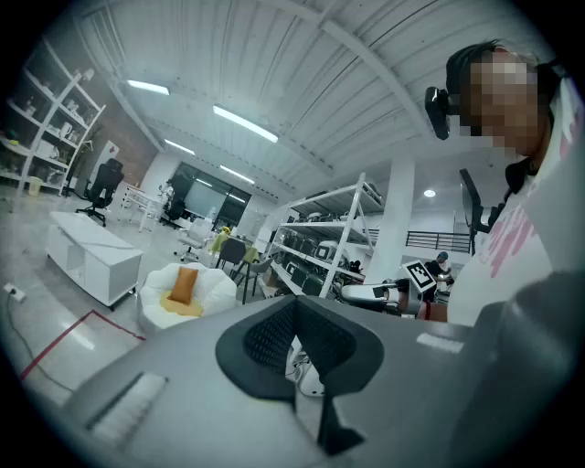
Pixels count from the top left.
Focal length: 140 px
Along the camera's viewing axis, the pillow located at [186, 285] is 980mm out.
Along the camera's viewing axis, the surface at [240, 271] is 1893mm out.
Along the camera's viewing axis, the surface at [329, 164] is 2699mm out.
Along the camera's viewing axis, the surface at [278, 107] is 1695mm out.
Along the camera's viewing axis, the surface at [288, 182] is 4230mm out.
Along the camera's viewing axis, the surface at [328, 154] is 2411mm out.
